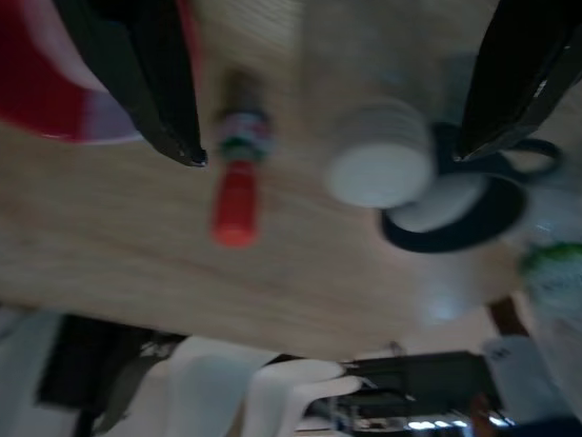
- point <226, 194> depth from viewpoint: 27.3 centimetres
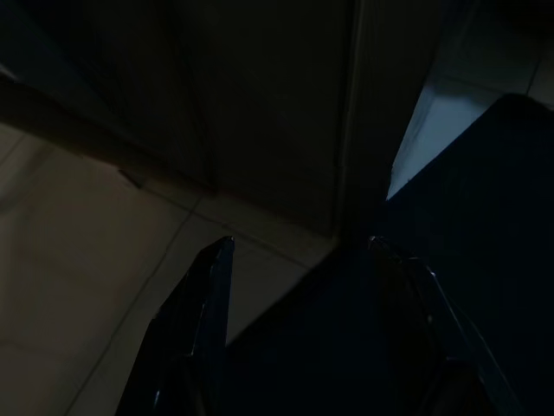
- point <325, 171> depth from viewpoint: 42.8 centimetres
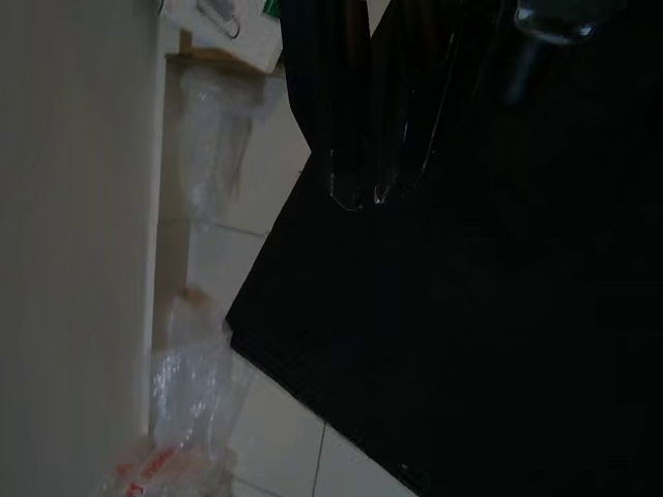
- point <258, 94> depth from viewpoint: 70.7 centimetres
